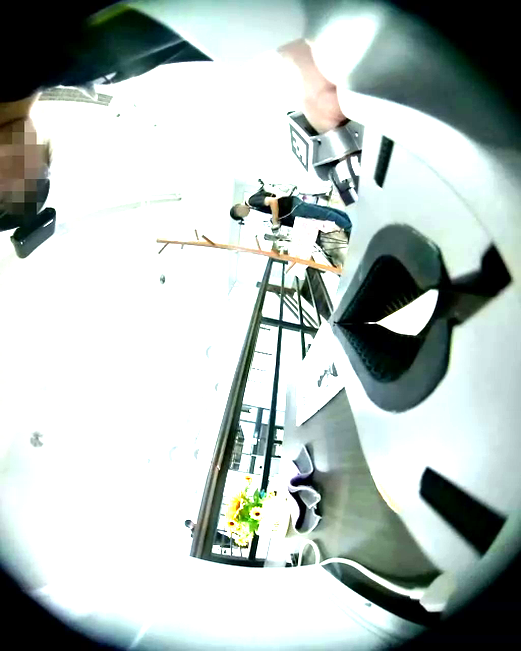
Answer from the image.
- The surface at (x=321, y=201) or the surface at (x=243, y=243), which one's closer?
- The surface at (x=321, y=201)
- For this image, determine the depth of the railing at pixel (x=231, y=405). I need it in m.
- Around 0.69 m
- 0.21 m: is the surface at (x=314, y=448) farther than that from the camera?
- Yes
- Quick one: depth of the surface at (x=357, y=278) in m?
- Around 0.07 m
